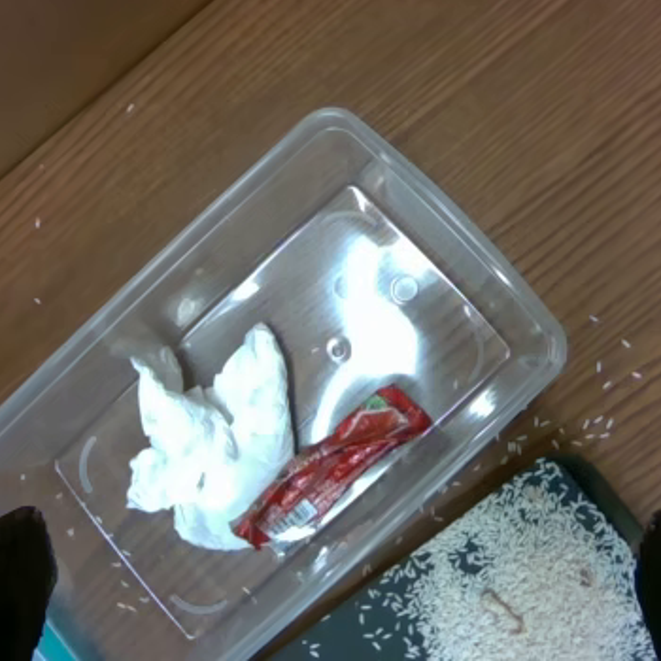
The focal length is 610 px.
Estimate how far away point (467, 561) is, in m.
0.384
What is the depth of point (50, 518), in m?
0.429
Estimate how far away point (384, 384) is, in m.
0.405
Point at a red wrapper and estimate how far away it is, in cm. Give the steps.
Pixel: (388, 422)
Edges: (246, 539), (413, 400)
Span in pixels = √((413 - 246)² + (539 - 400)²) = 217 px
Actual span ≈ 13.1 cm
Distance = focal length · actual span / span in pixels = 610 · 13.1 / 217 = 36.8 cm
